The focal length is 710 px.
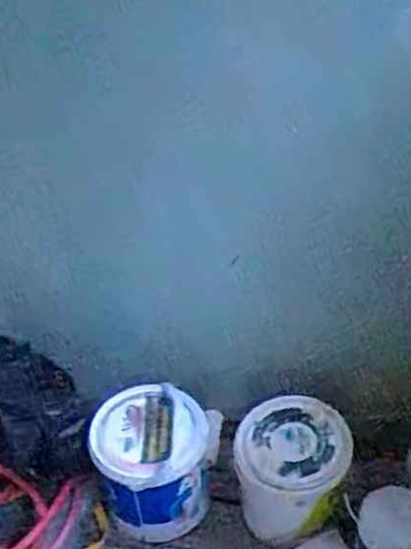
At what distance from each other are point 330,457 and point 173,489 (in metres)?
0.262

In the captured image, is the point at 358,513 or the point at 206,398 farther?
the point at 206,398

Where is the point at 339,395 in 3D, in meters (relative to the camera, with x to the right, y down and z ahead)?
(0.210, 0.189, 1.090)

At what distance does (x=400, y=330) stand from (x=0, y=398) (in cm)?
66.9

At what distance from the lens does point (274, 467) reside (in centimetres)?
106.7

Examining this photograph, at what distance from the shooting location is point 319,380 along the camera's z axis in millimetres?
1108

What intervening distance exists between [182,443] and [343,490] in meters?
0.267

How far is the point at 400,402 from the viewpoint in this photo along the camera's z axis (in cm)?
101.5

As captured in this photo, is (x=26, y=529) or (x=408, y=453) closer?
(x=408, y=453)

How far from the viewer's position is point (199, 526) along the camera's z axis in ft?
3.807

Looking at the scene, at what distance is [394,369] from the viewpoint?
101.2cm

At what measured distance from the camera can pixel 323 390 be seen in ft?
3.666

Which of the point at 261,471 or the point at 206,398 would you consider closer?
the point at 261,471

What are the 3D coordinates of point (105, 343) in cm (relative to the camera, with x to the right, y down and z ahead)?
(-16.3, 11.4, 117.1)

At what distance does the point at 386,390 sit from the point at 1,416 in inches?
25.09

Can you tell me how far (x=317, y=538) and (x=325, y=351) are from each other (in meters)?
0.311

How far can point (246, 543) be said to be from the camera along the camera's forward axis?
3.720 ft

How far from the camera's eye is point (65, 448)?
1133 millimetres

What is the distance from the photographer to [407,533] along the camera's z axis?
3.331 feet

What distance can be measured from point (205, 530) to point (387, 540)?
31.1cm

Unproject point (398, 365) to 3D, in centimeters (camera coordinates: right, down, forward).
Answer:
(28.2, 13.0, 100.6)
